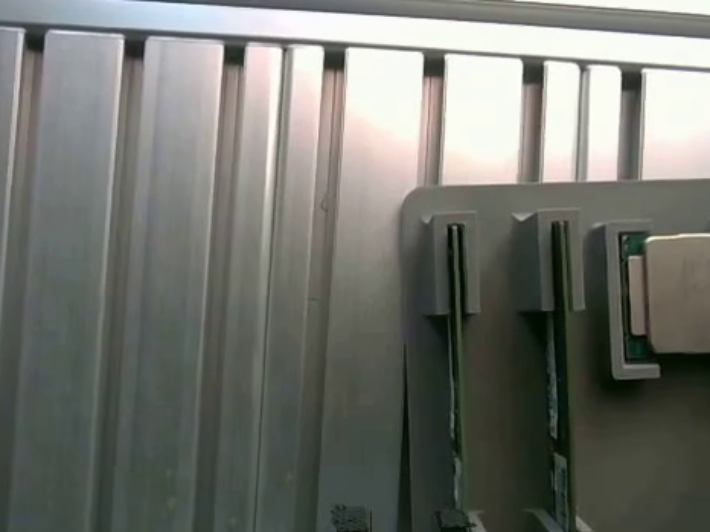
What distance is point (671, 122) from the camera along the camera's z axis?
9.40 inches

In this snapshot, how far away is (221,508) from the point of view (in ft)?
0.731

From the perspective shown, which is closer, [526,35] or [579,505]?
[579,505]

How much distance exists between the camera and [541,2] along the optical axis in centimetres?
24.4

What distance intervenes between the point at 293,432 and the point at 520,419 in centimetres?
8.6

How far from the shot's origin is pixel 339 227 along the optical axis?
234 millimetres

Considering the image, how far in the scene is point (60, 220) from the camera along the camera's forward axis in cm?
23.4

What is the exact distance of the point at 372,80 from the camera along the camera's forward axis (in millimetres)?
241

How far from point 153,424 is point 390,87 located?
0.159 metres

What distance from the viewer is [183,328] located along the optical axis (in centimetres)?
23.0

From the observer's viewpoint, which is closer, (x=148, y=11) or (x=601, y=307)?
(x=601, y=307)

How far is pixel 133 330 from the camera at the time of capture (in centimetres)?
23.0

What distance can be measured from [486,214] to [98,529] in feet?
0.623

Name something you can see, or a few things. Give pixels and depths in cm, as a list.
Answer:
- square processor chip (700, 293): 21.1 cm
- ribbed metal table (115, 325): 23.0 cm
- ram (457, 372): 19.9 cm
- grey holder (678, 494): 21.8 cm

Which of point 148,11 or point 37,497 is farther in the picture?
point 148,11

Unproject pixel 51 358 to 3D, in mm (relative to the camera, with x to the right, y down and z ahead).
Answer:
(-116, 36, 229)

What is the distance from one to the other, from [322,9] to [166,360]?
0.151 meters

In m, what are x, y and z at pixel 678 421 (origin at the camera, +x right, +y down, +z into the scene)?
(0.123, 0.059, 0.220)
